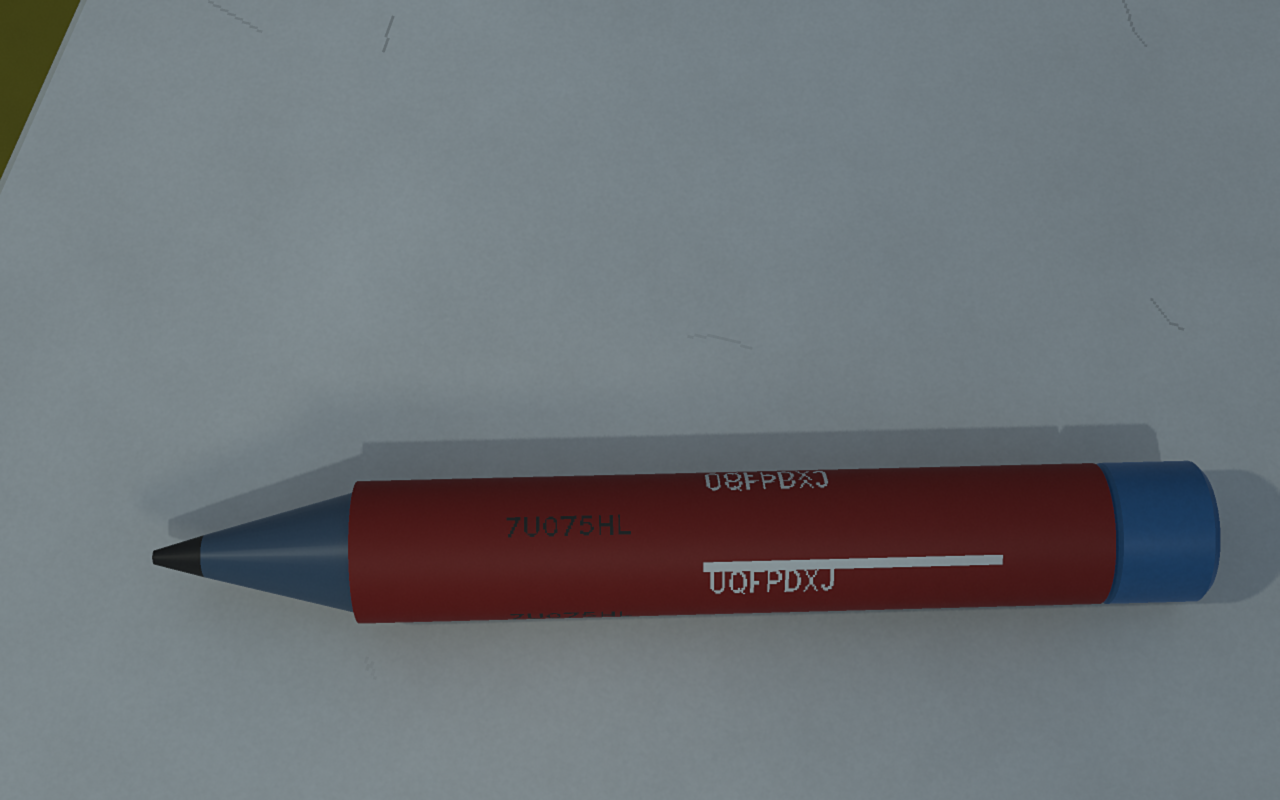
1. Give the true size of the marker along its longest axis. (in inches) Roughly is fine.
5 inches
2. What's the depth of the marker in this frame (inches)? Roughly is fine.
8 inches
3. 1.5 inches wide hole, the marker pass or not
yes
